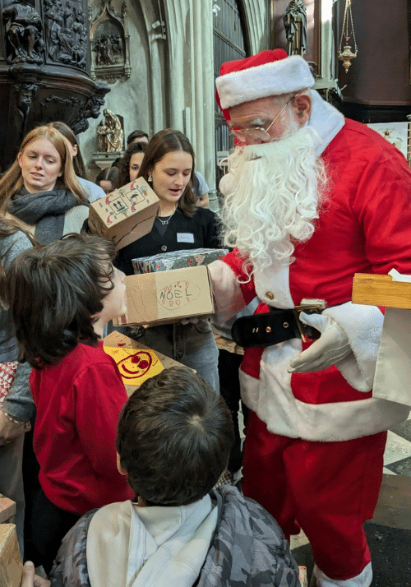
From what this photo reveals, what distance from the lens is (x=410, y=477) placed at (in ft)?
8.78

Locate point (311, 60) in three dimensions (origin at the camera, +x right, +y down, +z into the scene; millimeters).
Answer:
(2117, -4636, 10945)

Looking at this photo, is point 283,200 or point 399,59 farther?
point 399,59

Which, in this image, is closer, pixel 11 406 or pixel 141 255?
pixel 11 406

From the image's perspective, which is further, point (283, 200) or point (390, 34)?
point (390, 34)

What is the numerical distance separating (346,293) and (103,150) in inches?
199

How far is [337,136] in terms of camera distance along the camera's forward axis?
1618mm

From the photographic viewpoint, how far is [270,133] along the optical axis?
5.28 feet

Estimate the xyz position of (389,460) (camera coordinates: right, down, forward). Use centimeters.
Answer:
(97, 88, 291)

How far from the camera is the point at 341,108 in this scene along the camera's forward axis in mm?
12758

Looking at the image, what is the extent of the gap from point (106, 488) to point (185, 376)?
55cm

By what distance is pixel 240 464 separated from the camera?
8.80 feet

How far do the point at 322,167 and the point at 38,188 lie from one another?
1.46 metres

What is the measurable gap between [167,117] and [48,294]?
563 centimetres

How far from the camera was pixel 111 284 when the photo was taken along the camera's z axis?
148 cm

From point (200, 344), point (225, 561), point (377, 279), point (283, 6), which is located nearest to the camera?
point (225, 561)

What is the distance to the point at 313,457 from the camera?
1.63 meters

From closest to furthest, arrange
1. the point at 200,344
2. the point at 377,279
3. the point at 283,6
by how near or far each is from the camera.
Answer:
the point at 377,279
the point at 200,344
the point at 283,6

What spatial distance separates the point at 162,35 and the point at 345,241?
548cm

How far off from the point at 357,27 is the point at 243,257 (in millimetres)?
12430

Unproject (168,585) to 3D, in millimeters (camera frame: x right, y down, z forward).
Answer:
(-62, 499, 940)

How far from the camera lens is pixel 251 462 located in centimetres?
183

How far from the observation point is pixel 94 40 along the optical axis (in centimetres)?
623
